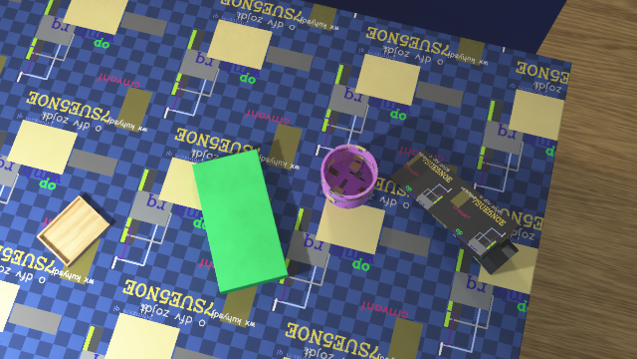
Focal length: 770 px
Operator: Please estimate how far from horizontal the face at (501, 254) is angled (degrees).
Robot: Approx. 0°
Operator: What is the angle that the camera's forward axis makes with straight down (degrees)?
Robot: Approx. 18°
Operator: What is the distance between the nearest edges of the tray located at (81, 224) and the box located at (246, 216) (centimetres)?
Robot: Approx. 14 centimeters
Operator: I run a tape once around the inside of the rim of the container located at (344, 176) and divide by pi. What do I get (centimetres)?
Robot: Approx. 7 centimeters
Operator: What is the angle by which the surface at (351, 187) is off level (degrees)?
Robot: Approx. 0°
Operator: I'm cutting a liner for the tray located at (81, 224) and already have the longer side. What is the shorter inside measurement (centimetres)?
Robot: Approx. 6 centimeters
